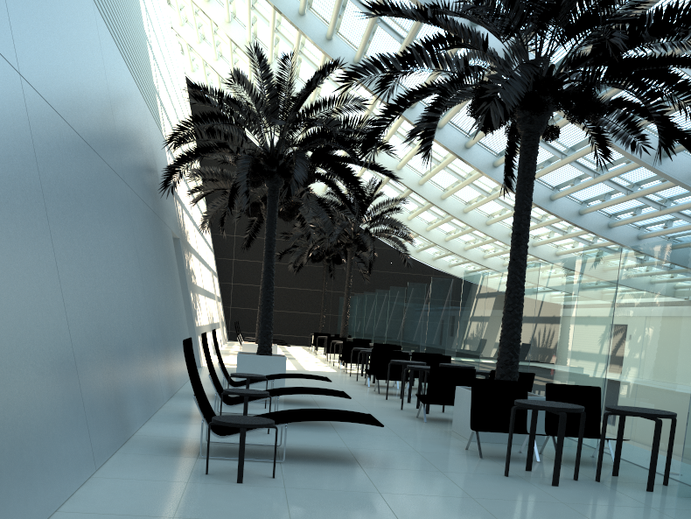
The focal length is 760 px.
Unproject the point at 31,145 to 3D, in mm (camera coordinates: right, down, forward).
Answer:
(-2525, -897, 6365)

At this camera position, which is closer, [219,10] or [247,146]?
[247,146]

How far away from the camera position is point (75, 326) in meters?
6.60

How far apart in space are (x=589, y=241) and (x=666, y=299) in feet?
58.7

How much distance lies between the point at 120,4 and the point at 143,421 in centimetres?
908

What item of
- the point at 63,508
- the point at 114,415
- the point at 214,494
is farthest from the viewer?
the point at 114,415

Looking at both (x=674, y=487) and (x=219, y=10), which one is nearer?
(x=674, y=487)

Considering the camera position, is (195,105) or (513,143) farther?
(195,105)

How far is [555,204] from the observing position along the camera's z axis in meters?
22.9

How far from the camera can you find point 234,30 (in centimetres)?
2832

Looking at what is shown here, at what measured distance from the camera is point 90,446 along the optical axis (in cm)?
625

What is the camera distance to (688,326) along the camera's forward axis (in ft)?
27.6

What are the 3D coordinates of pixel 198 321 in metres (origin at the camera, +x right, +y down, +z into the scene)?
(-4.09, 1.71, 21.29)

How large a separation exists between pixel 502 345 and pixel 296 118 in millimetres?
7589

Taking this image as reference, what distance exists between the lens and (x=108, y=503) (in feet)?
17.2

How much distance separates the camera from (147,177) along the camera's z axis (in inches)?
574

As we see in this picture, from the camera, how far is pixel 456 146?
74.4 ft

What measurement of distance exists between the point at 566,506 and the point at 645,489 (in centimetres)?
152

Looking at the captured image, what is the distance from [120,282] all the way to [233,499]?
4420 millimetres

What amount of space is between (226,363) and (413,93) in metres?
12.3

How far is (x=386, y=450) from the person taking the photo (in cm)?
861

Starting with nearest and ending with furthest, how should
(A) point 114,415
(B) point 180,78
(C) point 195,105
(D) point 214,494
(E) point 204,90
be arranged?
(D) point 214,494 < (A) point 114,415 < (E) point 204,90 < (B) point 180,78 < (C) point 195,105

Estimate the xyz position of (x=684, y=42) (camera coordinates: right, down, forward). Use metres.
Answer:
(4.46, -2.77, 11.08)
